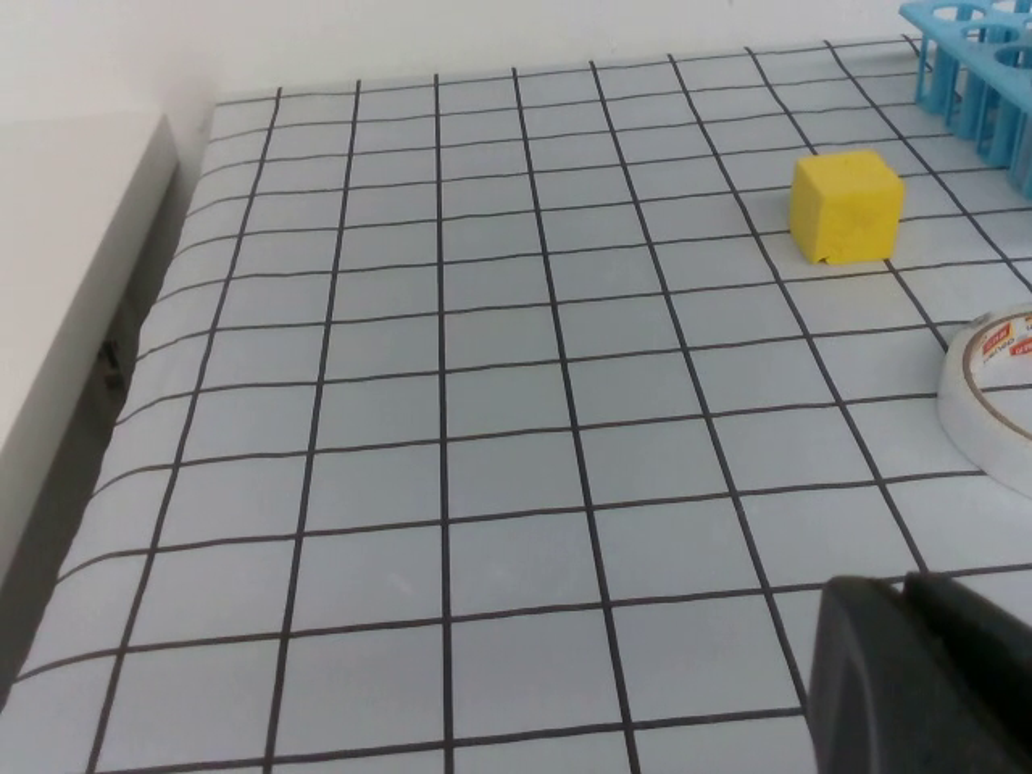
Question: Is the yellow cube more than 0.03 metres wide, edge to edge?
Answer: Yes.

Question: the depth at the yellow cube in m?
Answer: About 0.442 metres.

